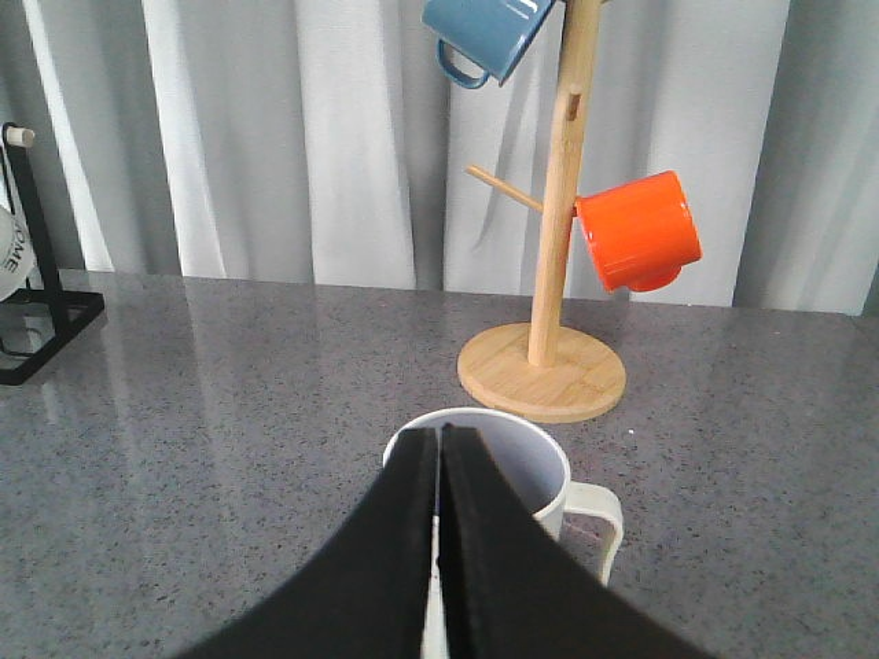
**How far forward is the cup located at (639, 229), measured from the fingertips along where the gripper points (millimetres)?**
Roughly 345 mm.

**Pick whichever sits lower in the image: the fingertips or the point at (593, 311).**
The fingertips.

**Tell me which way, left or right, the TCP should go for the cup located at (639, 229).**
Right.

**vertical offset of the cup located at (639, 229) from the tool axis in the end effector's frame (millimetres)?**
35 mm down.

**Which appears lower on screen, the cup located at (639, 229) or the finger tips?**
The finger tips.

